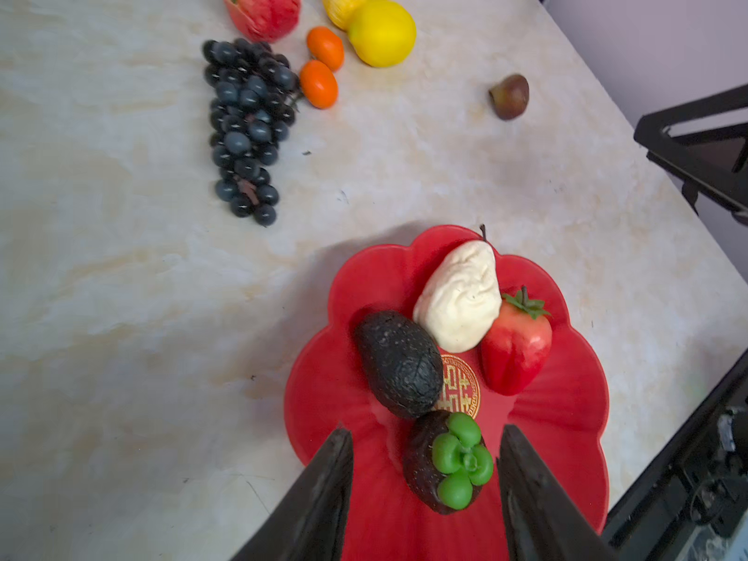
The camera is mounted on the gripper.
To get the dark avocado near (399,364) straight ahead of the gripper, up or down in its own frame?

down

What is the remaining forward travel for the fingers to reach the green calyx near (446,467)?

6.0 cm

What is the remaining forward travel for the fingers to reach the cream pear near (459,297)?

14.4 cm

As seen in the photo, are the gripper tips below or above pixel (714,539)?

above

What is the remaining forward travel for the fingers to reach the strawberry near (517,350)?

13.9 cm

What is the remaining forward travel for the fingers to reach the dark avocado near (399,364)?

10.3 cm

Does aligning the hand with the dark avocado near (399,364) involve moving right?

no

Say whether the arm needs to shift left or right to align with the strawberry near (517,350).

right

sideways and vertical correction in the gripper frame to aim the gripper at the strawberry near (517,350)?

7.9 cm right; 8.4 cm down

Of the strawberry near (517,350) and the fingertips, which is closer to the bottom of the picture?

the fingertips

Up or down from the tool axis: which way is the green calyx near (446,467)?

down

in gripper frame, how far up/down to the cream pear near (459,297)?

3.9 cm down

